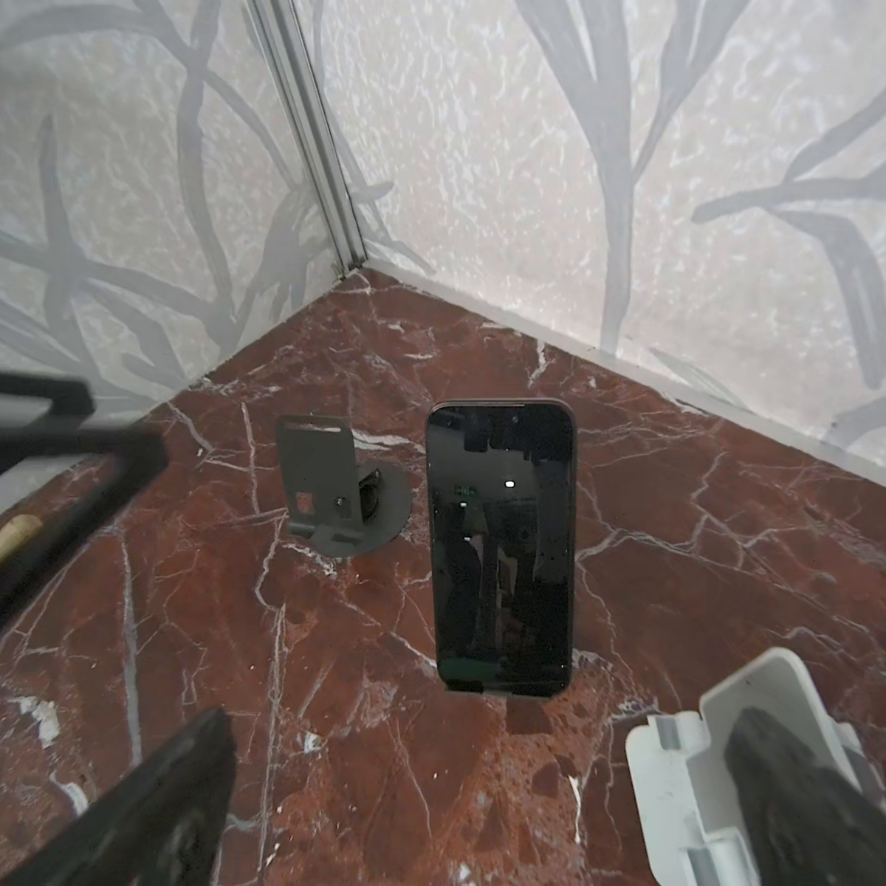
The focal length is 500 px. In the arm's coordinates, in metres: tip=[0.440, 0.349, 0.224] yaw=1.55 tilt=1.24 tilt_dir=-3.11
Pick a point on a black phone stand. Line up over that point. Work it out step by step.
Black phone stand: at (348, 503)
Where the gripper would land: (540, 875)
Error right in the picture ≈ -0.114 m
Error up in the picture ≈ 0.181 m
Picture right, in the arm's axes = (cos(yaw), sin(yaw)) = (cos(1.55), sin(1.55)) = (0.021, 1.000)
Picture up, in the arm's axes = (-sin(yaw), cos(yaw)) = (-1.000, 0.021)
Move = error right × picture right + error up × picture up = -0.114 × (0.021, 1.000) + 0.181 × (-1.000, 0.021) = (-0.183, -0.110) m
New position = tip + move = (0.440, 0.349) + (-0.183, -0.110) = (0.257, 0.239) m
Distance to move = √((-0.183)² + (-0.110)²) = 0.214 m
Already lined up (within 0.02 m)? 0.214 ≥ 0.02, so no
